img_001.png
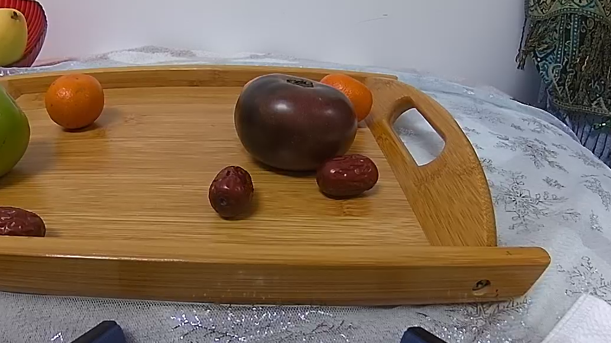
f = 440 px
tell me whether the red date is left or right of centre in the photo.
left
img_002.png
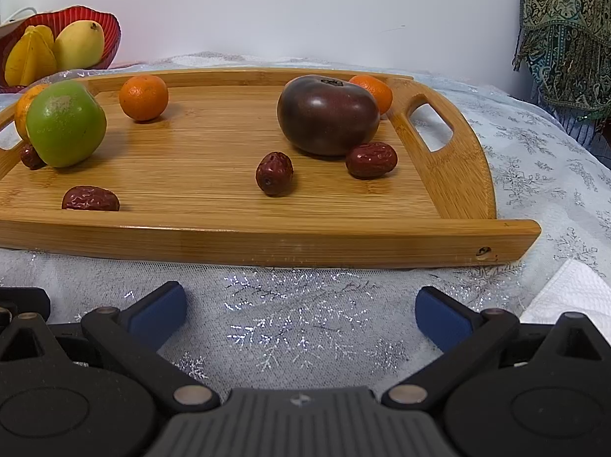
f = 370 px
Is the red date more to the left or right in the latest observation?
left
